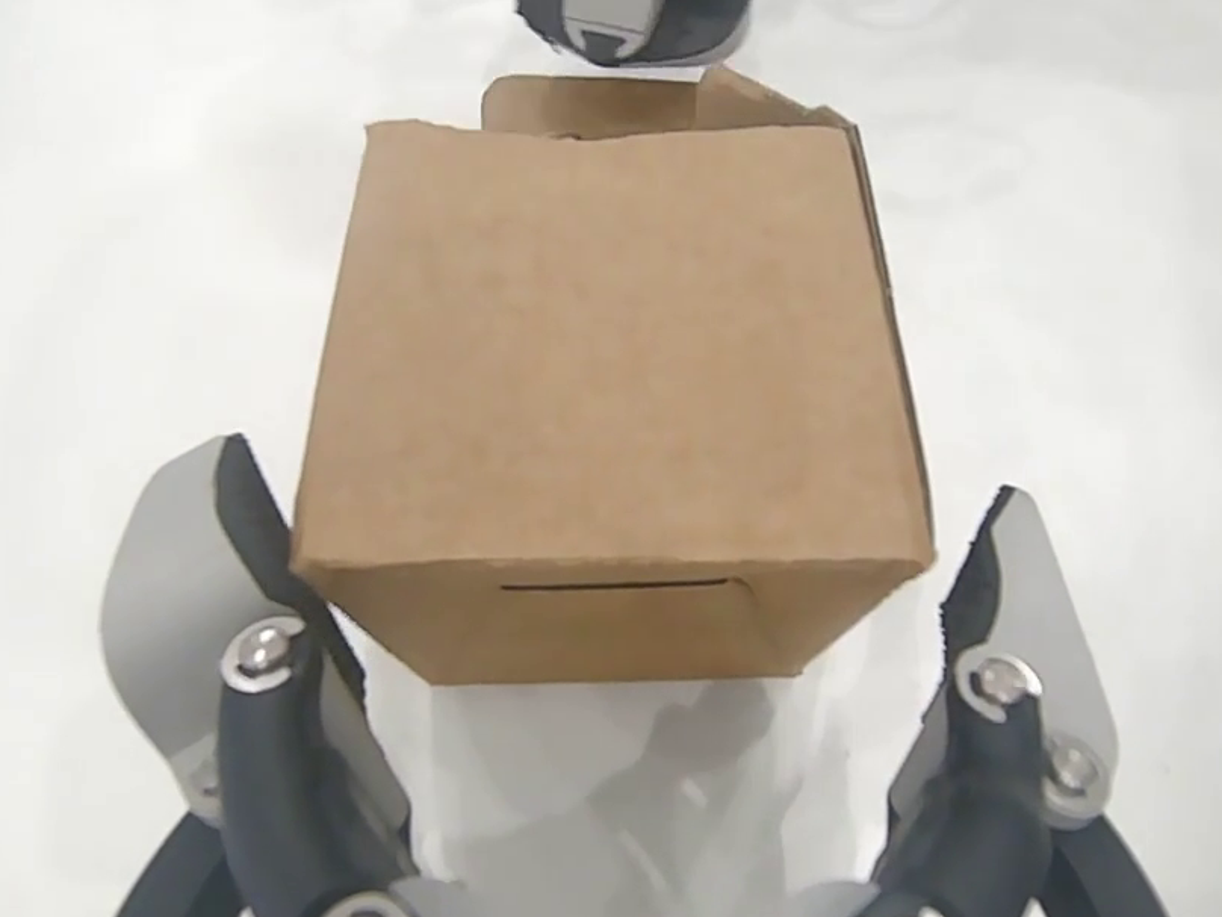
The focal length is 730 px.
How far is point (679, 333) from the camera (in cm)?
10.2
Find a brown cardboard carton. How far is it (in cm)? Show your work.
Location: (616, 421)
Endpoints: (317, 386), (905, 369)
Span in pixels = √((905 − 317)² + (386 − 369)²) = 588 px
True span ≈ 8.1 cm
Distance = focal length × true span ÷ span in pixels = 730 × 8.1 ÷ 588 = 10.1 cm
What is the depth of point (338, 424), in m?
0.09
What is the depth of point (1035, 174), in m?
0.23
